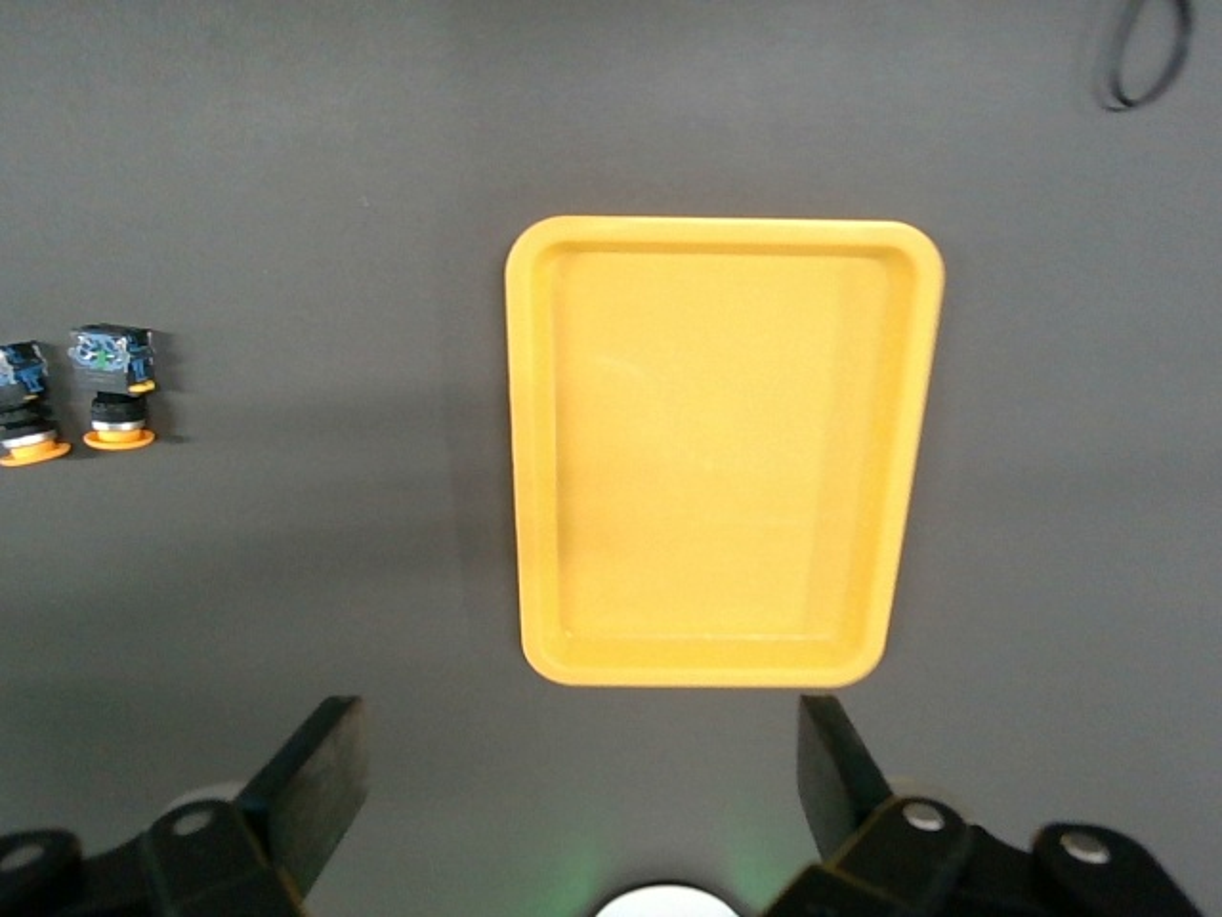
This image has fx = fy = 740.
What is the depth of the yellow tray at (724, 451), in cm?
48.9
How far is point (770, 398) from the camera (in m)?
0.502
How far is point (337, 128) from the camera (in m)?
0.446
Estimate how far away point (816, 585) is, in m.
0.553
